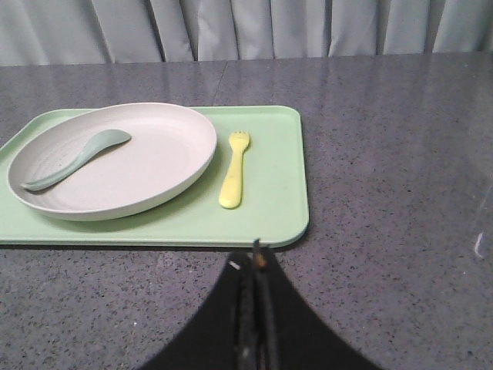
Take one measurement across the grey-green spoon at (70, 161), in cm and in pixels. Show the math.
Actual size ~ 13.5 cm
Opposite edges: (25, 189), (122, 131)
Size in pixels = sqrt((122 - 25)**2 + (189 - 131)**2) = 113 px
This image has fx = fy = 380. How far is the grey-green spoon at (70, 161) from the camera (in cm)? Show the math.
Depth = focal length * actual size / size in pixels = 380 * 13.5 / 113 = 45.4 cm
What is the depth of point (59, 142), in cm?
47.7
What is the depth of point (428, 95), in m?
0.560
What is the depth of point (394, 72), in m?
0.640
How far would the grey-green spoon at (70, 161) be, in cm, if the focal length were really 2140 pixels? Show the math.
Depth = focal length * actual size / size in pixels = 2140 * 13.5 / 113 = 255.7 cm
